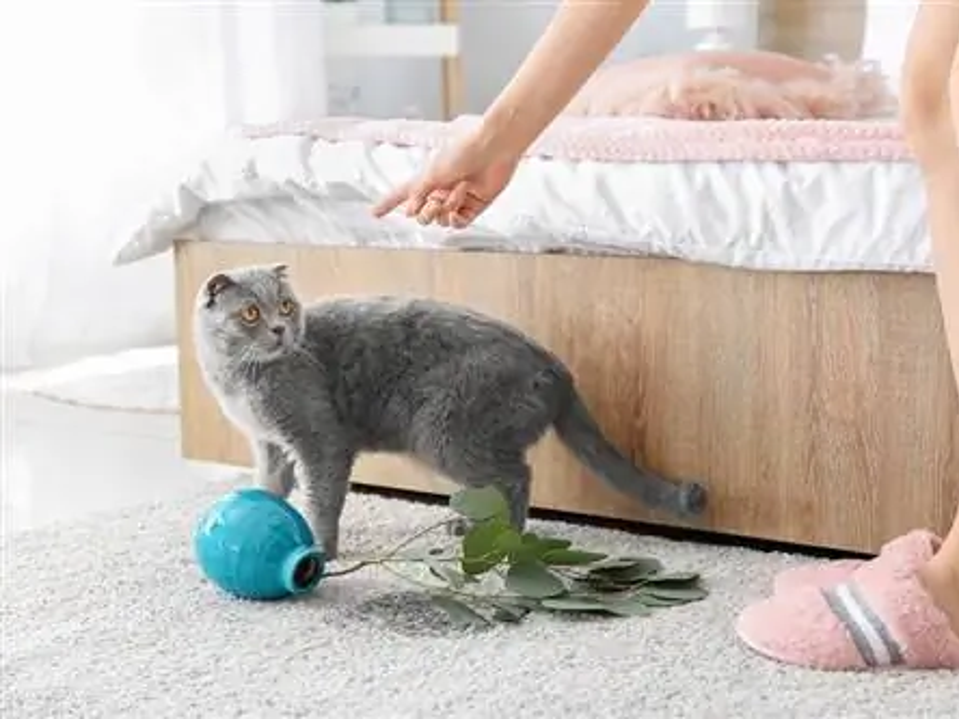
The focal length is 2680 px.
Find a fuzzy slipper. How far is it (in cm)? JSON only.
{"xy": [869, 622], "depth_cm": 221.7}
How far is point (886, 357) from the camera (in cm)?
252.5
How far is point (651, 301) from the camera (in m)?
2.665
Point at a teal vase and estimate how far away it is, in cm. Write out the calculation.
Pixel: (258, 547)
Edges: (199, 519), (322, 575)
Size in the image = √((322 - 199)² + (575 - 519)²) = 135 px
Actual size ≈ 12.2 cm
Depth = focal length · actual size / size in the image = 2680 · 12.2 / 135 = 242.2 cm
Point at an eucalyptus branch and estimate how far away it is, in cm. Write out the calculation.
Pixel: (528, 571)
Edges: (325, 575), (705, 592)
Size in the image = √((705 - 325)² + (592 - 575)²) = 380 px
Actual size ≈ 34.3 cm
Depth = focal length · actual size / size in the image = 2680 · 34.3 / 380 = 241.9 cm
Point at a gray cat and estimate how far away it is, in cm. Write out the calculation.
Pixel: (394, 396)
Edges: (195, 344), (705, 491)
Size in the image = √((705 - 195)² + (491 - 344)²) = 531 px
Actual size ≈ 51.5 cm
Depth = focal length · actual size / size in the image = 2680 · 51.5 / 531 = 259.9 cm
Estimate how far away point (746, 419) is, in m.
2.621
